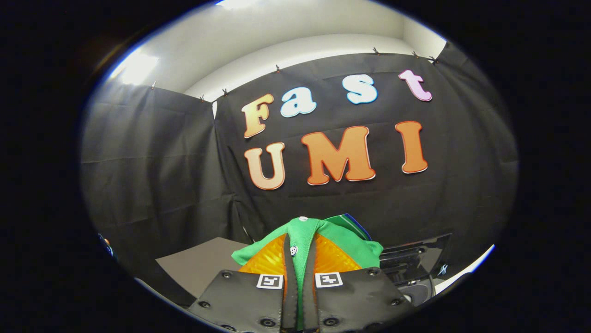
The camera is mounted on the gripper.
[request] Camera distance of the surface at (335, 84)? Measure in millimeters.
[reply] 861 mm from the camera.
[request] Give the depth of the surface at (409, 174) relative to the camera. Measure in millimeters.
[reply] Depth: 673 mm.
[request] Distance of the surface at (297, 201) from the lens? Measure in millimeters.
[reply] Roughly 963 mm.
[request] Where along the depth axis is the surface at (276, 283), counting from the camera? Measure in millimeters.
[reply] 59 mm, roughly.
[request] Estimate the distance from the camera to the surface at (314, 200). Measure in millimeters.
[reply] The surface at (314, 200) sits about 910 mm away.
[request] Estimate how far from the lens the surface at (364, 161) is. Measure in millimeters.
[reply] Depth: 770 mm.
[request] Let me know the depth of the surface at (382, 124). Measure in millimeters.
[reply] Depth: 737 mm.
